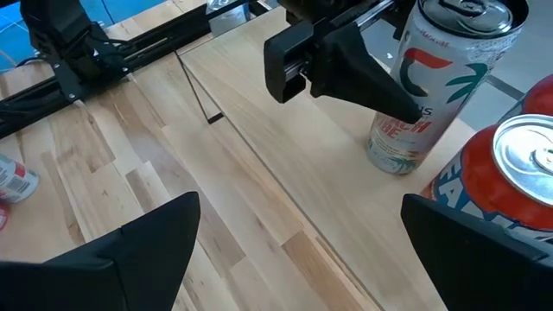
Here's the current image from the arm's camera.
**To back away from the white can seen at (x=432, y=78), should the gripper move toward the left or right side of the image?**
left

**Would the horizontal pixel coordinate of the centre be larger than that of the white can seen at (x=432, y=78)?**
no

**Rejecting the object shown lower in the frame, which of the red can seen at (x=510, y=173) or the white can seen at (x=432, y=78) would be chosen?**
the white can

**Is there more horizontal room between the red can seen at (x=510, y=173) and the right edge of the photo than between it and the left edge?**
no

